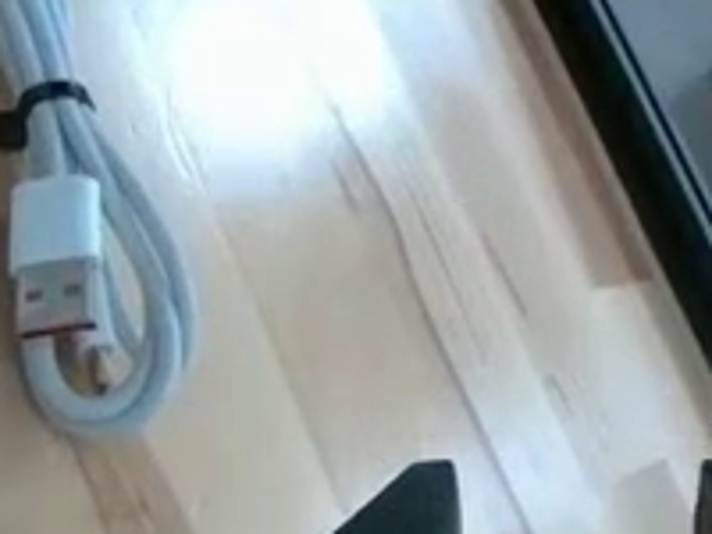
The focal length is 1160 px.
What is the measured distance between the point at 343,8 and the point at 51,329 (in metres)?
0.161

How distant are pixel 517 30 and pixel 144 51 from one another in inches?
6.67

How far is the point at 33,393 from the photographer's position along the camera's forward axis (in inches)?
8.00

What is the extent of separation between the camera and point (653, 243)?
39.0 cm

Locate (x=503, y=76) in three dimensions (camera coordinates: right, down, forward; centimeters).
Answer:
(4.8, -6.1, 37.1)

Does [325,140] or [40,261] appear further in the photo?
[325,140]

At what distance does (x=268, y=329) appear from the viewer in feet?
0.818

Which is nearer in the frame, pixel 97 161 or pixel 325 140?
pixel 97 161

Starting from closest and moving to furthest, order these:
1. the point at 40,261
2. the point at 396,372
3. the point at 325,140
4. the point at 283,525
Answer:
the point at 40,261
the point at 283,525
the point at 396,372
the point at 325,140

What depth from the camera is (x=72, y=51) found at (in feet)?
0.814

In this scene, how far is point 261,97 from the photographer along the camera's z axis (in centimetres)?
28.3

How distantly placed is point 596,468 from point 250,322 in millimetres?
111

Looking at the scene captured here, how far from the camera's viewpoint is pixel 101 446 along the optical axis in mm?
207

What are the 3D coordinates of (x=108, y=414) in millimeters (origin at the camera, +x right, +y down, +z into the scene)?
(-40, 25, 198)

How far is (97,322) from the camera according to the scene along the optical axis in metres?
0.195

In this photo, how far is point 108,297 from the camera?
0.200m

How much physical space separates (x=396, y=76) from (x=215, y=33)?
65 mm

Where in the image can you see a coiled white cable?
(69, 275)
